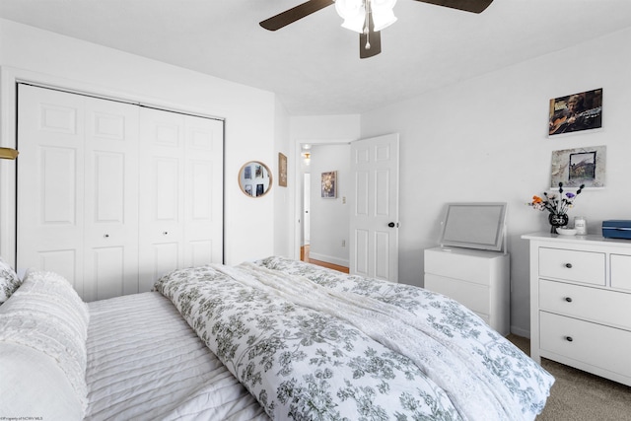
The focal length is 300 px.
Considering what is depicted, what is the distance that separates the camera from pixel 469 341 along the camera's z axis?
3.49 ft

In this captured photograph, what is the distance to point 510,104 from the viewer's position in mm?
2758

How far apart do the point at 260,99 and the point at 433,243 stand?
2.52 m

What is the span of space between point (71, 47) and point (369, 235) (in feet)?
11.3

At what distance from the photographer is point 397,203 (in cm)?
364

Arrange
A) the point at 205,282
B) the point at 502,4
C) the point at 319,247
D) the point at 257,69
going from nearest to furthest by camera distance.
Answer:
the point at 205,282, the point at 502,4, the point at 257,69, the point at 319,247

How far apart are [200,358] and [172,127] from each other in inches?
94.2

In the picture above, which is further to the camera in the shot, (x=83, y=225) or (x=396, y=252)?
(x=396, y=252)

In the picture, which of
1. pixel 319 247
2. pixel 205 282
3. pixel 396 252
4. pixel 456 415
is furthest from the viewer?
pixel 319 247

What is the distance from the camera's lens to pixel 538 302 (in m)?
2.17

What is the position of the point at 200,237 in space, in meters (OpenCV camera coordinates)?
(-1.15, 0.27, 3.00)

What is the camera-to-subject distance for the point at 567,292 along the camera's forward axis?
203cm

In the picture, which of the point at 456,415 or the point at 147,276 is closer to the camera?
the point at 456,415

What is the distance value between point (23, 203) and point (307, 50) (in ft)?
8.00

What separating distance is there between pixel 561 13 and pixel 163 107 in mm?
3162

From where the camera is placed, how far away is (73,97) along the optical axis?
2357 mm

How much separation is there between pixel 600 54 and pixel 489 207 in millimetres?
1396

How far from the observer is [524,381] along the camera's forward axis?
1.00m

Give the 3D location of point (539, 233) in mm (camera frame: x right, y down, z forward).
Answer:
(1808, 183, 2416)

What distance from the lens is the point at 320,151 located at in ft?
19.5

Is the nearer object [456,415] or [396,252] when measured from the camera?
[456,415]

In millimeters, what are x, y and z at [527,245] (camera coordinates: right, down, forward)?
(1898, 308, 2678)

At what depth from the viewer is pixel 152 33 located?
7.42 feet
